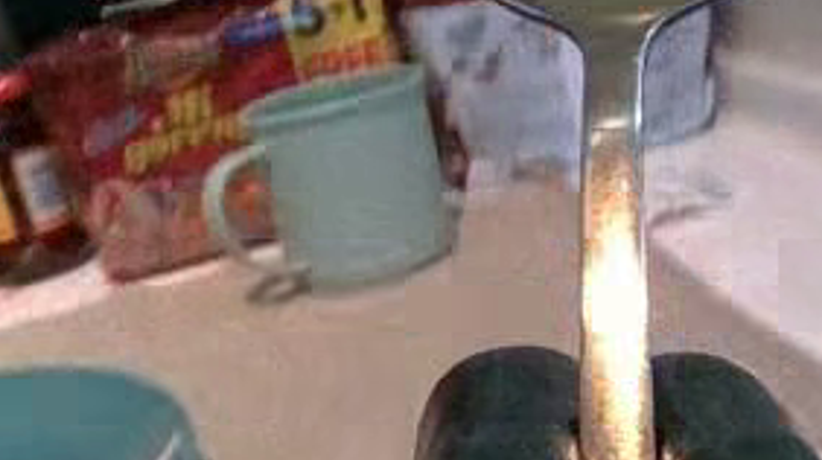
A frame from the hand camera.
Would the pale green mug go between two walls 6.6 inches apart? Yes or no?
yes
